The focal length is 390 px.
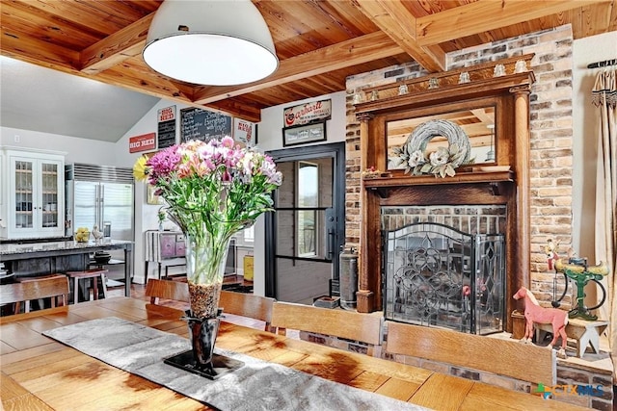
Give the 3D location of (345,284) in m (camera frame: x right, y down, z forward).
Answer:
(0.30, 0.65, 3.17)

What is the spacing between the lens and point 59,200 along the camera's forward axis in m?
6.18

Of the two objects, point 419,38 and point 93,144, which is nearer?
point 419,38

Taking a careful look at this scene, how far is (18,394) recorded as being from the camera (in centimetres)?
102

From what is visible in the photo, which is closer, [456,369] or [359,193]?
[456,369]

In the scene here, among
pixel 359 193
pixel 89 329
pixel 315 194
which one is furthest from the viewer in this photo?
pixel 315 194

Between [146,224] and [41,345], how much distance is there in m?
5.65

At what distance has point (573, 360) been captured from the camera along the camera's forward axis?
2057 millimetres

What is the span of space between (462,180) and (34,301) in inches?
151

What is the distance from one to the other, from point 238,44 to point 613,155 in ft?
7.77

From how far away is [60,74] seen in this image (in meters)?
5.52

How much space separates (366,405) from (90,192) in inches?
259

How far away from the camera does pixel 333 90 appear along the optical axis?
12.1 ft

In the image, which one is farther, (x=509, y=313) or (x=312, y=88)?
(x=312, y=88)

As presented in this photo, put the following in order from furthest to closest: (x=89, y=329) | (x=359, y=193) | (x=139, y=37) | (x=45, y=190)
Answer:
(x=45, y=190)
(x=359, y=193)
(x=139, y=37)
(x=89, y=329)

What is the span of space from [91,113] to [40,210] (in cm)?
173

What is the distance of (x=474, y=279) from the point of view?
2.48 m

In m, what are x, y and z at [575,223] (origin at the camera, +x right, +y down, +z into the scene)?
(1.80, 0.12, 2.61)

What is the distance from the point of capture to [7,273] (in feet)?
11.2

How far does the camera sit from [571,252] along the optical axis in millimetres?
2416

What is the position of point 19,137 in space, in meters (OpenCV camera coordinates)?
(-4.56, -1.08, 6.11)

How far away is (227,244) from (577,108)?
2600mm

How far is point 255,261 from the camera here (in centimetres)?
441
